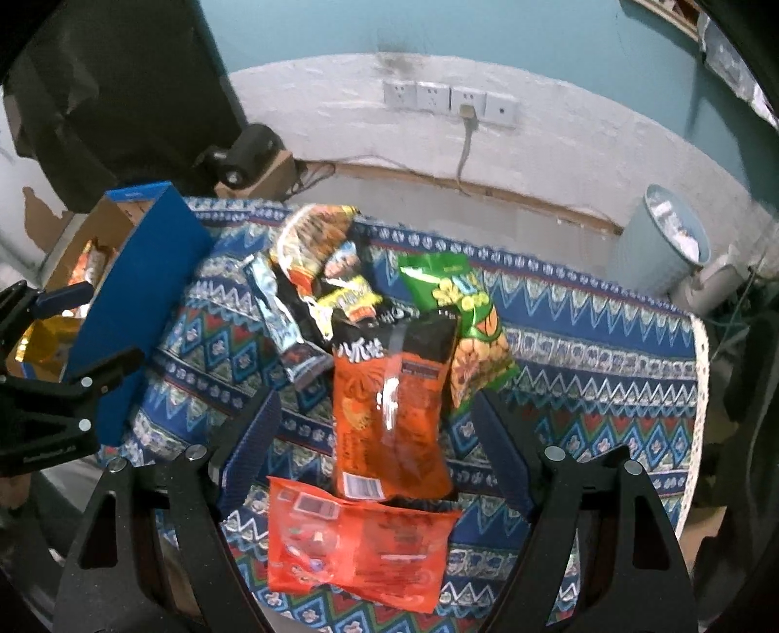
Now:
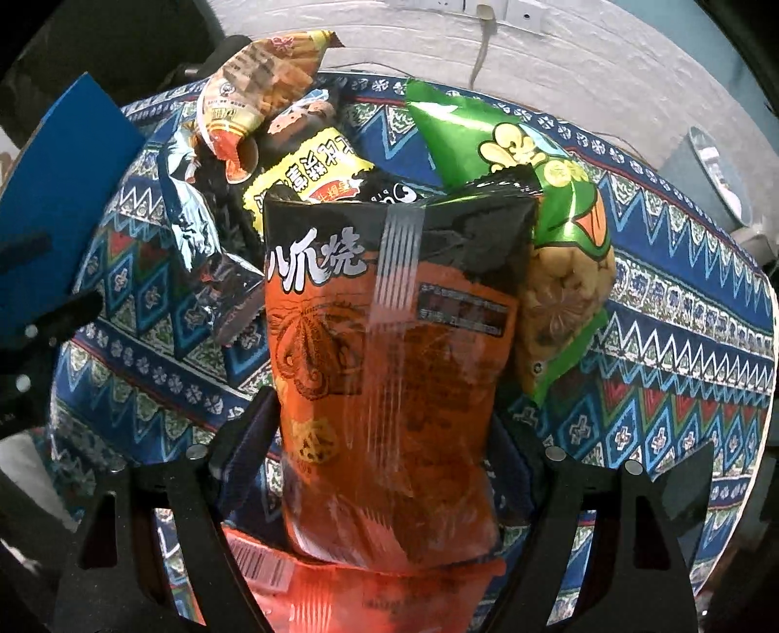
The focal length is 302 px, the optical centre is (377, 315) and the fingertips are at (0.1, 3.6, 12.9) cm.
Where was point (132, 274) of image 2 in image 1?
[228, 345]
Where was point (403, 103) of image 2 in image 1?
[397, 248]
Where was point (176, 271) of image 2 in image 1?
[261, 346]
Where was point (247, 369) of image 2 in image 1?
[311, 404]
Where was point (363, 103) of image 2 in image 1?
[374, 246]
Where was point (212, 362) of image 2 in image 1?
[289, 400]
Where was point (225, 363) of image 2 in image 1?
[297, 401]
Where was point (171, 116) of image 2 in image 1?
[236, 229]
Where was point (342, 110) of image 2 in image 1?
[362, 250]
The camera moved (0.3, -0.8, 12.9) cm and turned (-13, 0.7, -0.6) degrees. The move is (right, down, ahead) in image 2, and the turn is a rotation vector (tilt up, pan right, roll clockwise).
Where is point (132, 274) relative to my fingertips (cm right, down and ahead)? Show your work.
Same point in image 1: (228, 345)
Lens distortion: too large to triangulate
Depth ≈ 14.4 cm
Right of the camera ≈ -15.6 cm
Down from the camera ≈ -2.6 cm
From the fingertips = (right, down, depth) - fingertips = (-15.6, -2.6, 14.4) - (0.1, 3.6, 12.9) = (-15.7, -6.2, 1.5) cm
Between the fingers? no
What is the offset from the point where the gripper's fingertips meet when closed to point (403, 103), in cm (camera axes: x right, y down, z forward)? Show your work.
Same point in image 1: (397, 248)
Lens distortion: too large to triangulate
Depth ≈ 14.4 cm
Right of the camera ≈ 1.5 cm
Down from the camera ≈ -12.4 cm
From the fingertips = (right, down, depth) - fingertips = (1.5, -12.4, 14.4) - (0.1, 3.6, 12.9) = (1.4, -16.0, 1.5) cm
Between the fingers? no
